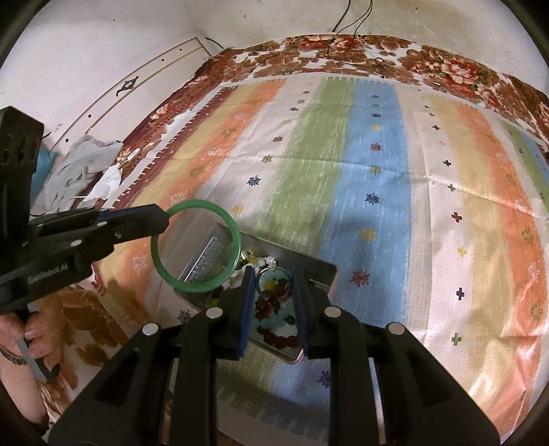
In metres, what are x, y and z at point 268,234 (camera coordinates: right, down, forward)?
(-0.008, 0.017, 0.287)

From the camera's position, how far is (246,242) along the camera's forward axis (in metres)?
0.232

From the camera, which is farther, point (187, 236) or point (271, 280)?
point (187, 236)

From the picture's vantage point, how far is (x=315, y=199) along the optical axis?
0.989 ft

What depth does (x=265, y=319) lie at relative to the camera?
0.219m

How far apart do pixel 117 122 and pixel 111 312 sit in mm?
833

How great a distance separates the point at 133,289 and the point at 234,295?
295mm

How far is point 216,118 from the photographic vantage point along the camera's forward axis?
1.735 feet

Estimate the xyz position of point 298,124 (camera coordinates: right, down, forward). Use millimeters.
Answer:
(50, -209, 413)

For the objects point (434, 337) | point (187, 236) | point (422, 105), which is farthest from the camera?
point (422, 105)

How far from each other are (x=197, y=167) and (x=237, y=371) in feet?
1.222

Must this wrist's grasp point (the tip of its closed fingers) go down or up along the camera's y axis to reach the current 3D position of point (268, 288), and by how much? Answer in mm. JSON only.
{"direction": "down", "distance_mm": 40}

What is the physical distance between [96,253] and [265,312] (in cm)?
18.4

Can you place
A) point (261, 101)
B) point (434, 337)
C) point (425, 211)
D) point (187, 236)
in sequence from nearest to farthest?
1. point (434, 337)
2. point (425, 211)
3. point (187, 236)
4. point (261, 101)

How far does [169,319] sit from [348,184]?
0.324m

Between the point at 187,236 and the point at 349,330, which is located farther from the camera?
the point at 187,236

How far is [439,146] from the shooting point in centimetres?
29.5

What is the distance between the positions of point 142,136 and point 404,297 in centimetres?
86.2

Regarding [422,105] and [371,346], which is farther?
[422,105]

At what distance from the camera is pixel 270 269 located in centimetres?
24.5

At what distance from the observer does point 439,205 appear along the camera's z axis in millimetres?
240

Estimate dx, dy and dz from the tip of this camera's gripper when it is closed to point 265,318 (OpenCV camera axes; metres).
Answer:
(-0.011, 0.071, 0.090)

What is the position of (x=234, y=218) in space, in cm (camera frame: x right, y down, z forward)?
(-5.9, -0.6, 31.5)

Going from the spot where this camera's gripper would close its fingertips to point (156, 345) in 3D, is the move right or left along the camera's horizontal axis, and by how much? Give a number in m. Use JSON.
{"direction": "left", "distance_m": 0.043}

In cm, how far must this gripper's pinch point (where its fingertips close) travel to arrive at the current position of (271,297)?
11.2

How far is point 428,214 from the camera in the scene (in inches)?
9.35

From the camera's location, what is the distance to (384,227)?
248mm
